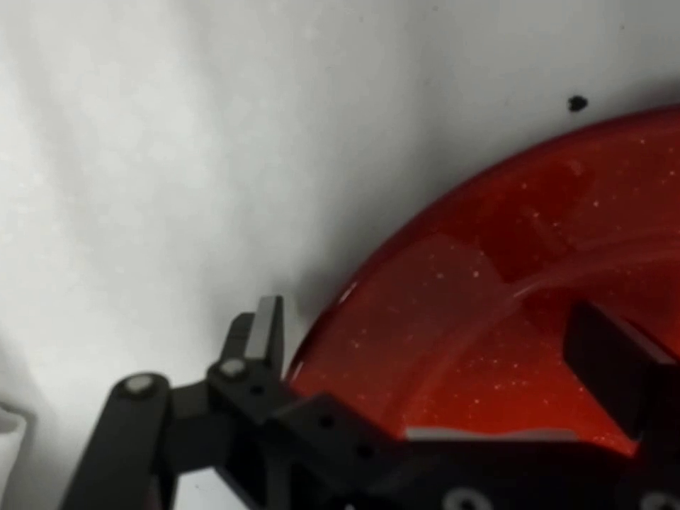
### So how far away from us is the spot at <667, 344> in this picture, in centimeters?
16.2

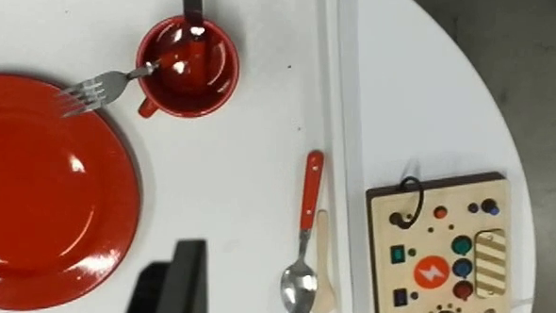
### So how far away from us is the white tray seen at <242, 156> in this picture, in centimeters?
72.2

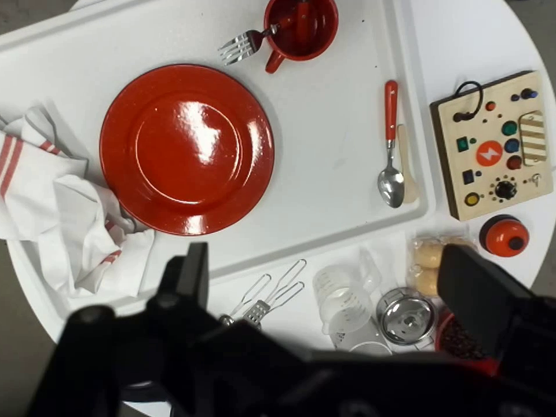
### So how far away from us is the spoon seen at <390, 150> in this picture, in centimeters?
66.5

